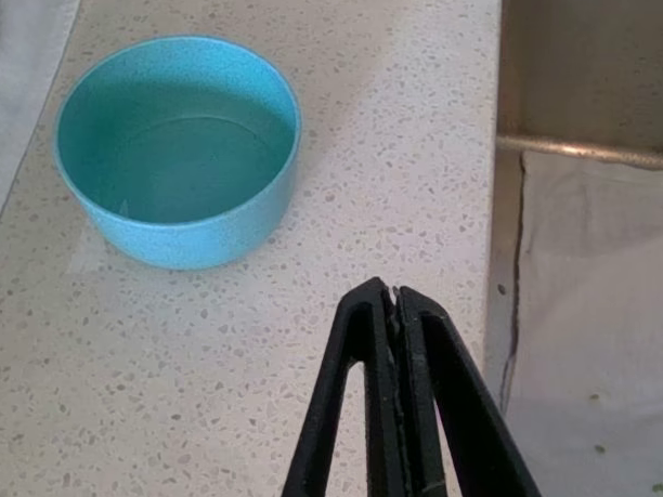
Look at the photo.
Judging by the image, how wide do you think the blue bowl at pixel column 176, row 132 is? 10.9 cm
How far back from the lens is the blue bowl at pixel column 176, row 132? 35.3 cm
